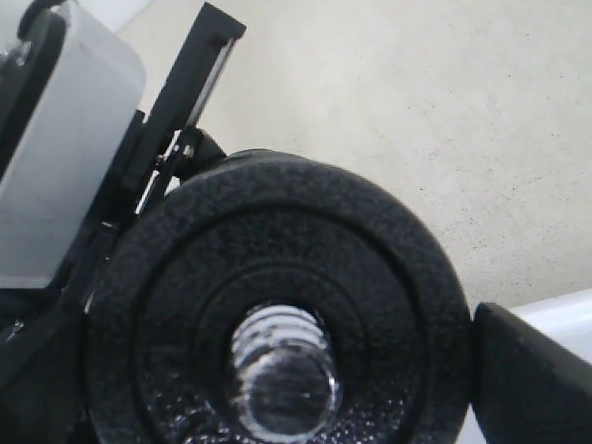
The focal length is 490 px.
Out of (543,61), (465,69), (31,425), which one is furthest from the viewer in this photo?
(465,69)

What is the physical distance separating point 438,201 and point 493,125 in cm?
6.9

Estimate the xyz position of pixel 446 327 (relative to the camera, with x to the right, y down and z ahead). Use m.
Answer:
(0.029, 0.020, 0.098)

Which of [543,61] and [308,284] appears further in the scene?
[543,61]

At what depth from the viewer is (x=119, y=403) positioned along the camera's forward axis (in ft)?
0.301

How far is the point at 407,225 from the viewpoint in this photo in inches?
3.77

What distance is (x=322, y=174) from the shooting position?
0.305 ft

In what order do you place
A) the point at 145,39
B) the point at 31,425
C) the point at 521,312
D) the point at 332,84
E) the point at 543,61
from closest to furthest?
the point at 31,425 < the point at 521,312 < the point at 543,61 < the point at 332,84 < the point at 145,39

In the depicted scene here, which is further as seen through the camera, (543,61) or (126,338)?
(543,61)

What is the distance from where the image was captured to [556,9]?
37.8cm

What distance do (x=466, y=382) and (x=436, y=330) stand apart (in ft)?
0.041

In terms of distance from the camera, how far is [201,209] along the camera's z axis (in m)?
0.091

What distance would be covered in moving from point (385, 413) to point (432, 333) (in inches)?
0.70

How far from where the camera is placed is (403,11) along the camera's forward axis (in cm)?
47.0

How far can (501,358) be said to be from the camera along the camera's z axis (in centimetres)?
9.1

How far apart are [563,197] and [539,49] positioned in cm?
12.7

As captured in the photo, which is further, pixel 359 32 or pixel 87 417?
pixel 359 32

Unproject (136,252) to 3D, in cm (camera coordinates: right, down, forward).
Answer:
(-3.0, 0.6, 9.1)

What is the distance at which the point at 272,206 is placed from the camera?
9.3 centimetres

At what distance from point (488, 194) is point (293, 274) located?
0.928ft

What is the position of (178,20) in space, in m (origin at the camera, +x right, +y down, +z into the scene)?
(-0.175, -0.300, 0.725)

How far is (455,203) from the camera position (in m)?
0.351

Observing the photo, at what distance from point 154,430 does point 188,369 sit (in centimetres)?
1.3
